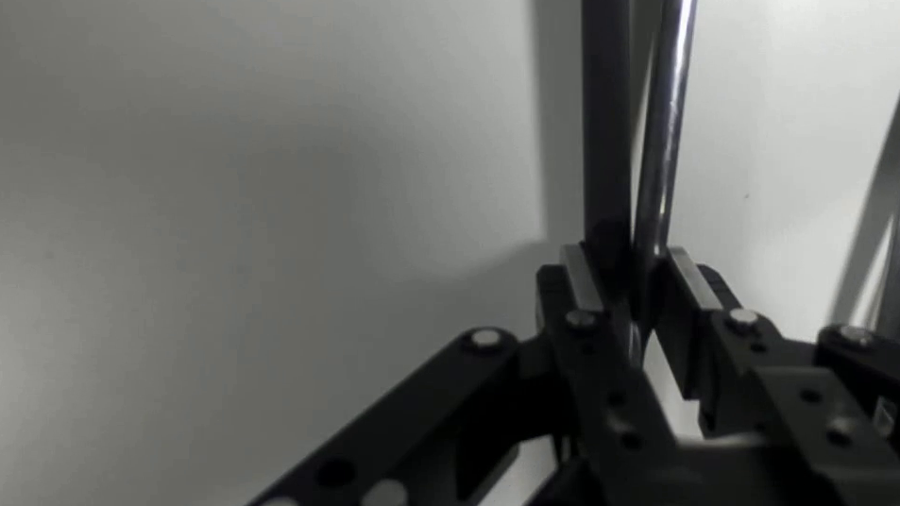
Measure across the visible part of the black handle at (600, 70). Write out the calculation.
Physical span ≈ 1.1 cm
Edge pixels: (582, 71), (629, 70)
Span in the image = √((629 - 582)² + (71 - 70)²) = 47 px
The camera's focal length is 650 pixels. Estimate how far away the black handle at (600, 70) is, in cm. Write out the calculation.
Distance = focal length · physical span / span in the image = 650 · 1.1 / 47 = 15.2 cm
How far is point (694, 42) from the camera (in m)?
0.159
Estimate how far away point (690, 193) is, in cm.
17.2
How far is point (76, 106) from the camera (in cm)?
16.1
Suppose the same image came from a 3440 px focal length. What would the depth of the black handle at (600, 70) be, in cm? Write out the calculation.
Distance = focal length · physical span / span in the image = 3440 · 1.1 / 47 = 80.5 cm
